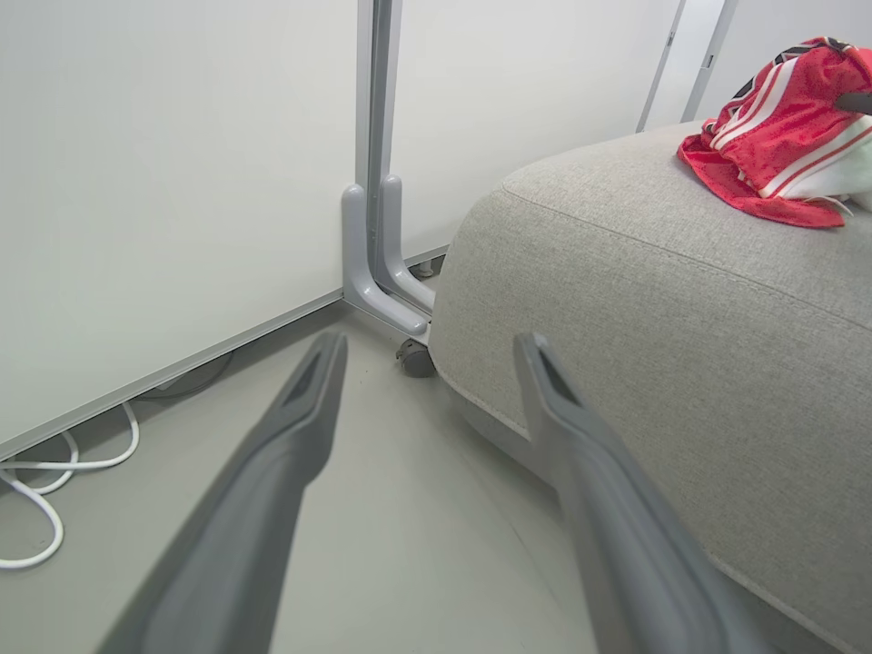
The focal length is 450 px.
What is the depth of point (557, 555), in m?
0.47
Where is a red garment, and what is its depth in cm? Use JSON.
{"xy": [761, 143], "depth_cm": 34.0}
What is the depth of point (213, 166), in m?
0.46
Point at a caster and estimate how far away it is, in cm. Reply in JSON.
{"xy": [414, 360], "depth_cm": 65.6}
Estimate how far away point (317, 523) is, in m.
0.47
